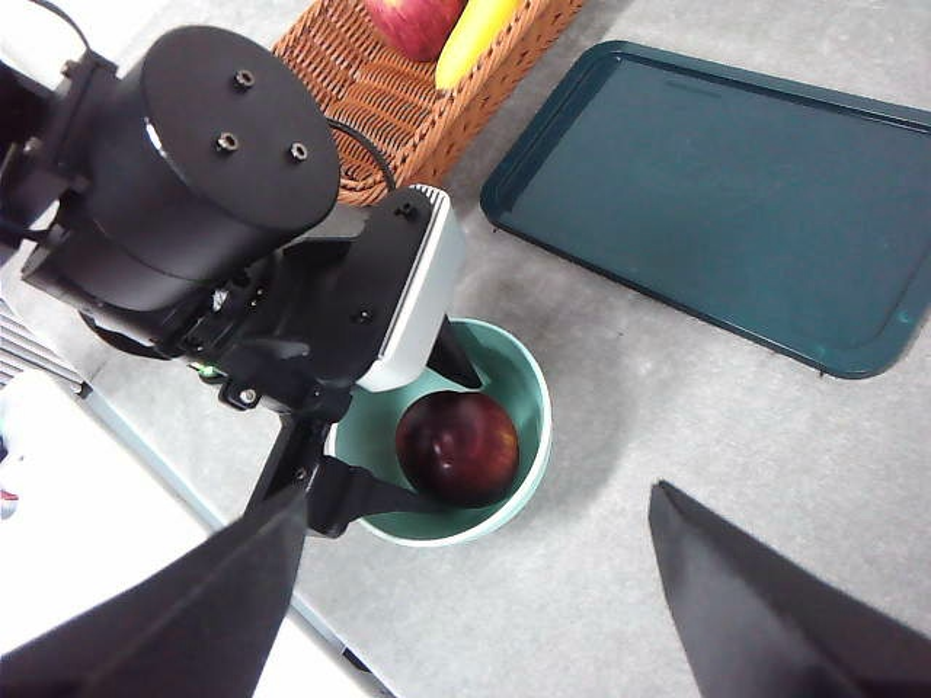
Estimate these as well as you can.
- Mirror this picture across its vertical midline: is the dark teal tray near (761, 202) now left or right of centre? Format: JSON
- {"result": "left"}
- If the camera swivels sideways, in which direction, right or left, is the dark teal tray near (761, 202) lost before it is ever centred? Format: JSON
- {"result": "left"}
